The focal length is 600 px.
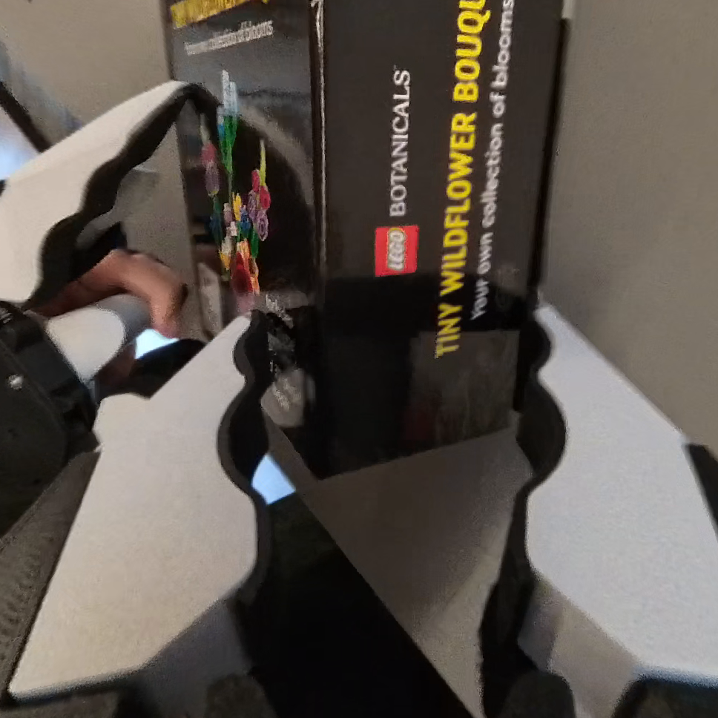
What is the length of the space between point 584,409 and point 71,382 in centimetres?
20.0

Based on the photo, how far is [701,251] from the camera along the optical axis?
137 mm

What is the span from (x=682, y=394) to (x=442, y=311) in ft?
0.23

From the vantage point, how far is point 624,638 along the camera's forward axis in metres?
0.06

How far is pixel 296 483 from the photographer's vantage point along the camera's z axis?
0.32 metres

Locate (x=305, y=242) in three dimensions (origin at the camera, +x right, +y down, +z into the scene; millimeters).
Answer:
(-10, -24, 123)

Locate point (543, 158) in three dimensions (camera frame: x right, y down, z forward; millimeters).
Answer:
(44, -47, 137)

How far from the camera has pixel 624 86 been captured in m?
0.14

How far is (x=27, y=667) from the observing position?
65 mm

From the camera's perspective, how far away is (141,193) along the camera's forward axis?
237 millimetres

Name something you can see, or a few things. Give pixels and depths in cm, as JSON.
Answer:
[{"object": "box", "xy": [457, 38], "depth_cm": 11.3}]

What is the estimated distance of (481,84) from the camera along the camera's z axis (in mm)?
119

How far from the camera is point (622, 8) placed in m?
0.14
